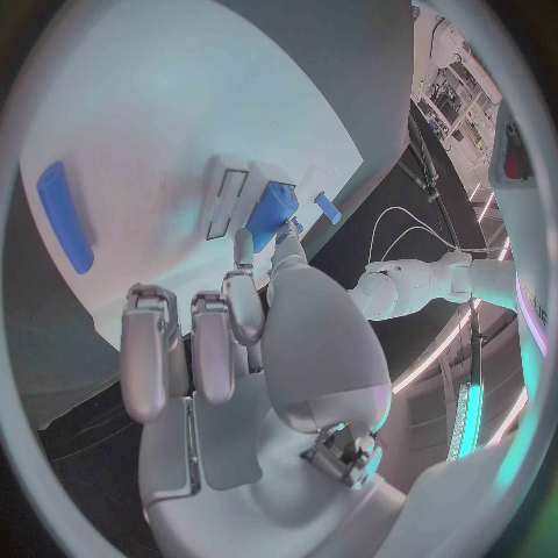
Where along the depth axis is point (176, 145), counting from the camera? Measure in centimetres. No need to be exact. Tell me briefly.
The depth of point (176, 145) is 6 cm.
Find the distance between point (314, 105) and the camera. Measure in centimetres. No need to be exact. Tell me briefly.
Measured from the camera, point (314, 105) is 9 cm away.
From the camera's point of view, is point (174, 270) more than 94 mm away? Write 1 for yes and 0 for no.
1
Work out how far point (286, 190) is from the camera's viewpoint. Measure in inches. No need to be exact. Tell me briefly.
Point (286, 190) is at a depth of 5 in.
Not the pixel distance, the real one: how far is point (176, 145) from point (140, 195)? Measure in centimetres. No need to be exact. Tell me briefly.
Going straight from point (176, 145) to point (140, 195) covers 3 cm.
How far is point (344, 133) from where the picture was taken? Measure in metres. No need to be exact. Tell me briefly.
Relative to the camera, point (344, 133) sits at a depth of 0.14 m.
